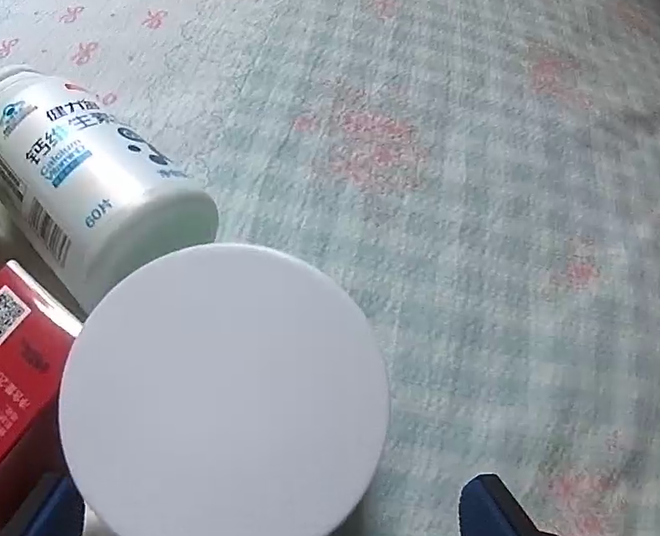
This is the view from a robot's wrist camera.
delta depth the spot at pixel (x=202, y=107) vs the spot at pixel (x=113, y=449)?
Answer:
approximately 10.2 centimeters
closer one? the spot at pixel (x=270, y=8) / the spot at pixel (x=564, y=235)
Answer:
the spot at pixel (x=564, y=235)
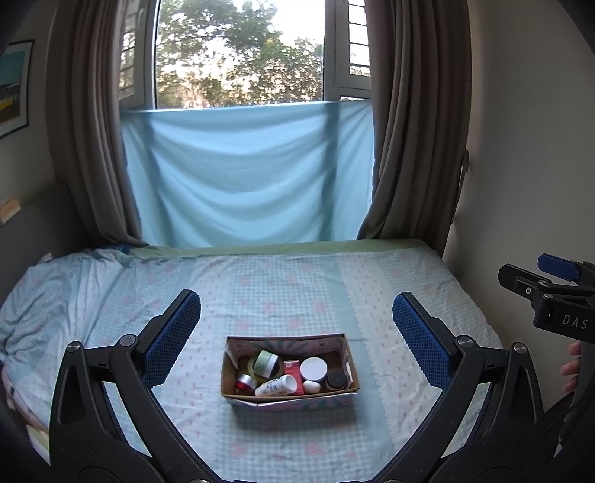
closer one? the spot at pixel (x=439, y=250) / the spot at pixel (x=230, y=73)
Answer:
the spot at pixel (x=230, y=73)
